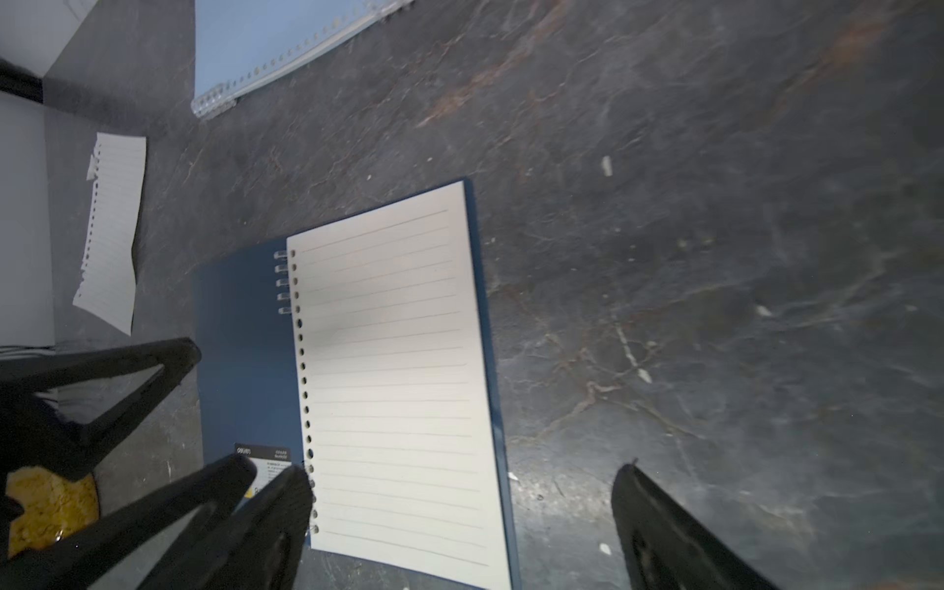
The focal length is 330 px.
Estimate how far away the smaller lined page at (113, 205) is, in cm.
37.3
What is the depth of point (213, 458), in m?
0.30
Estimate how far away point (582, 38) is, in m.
0.15
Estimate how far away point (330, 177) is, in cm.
23.3
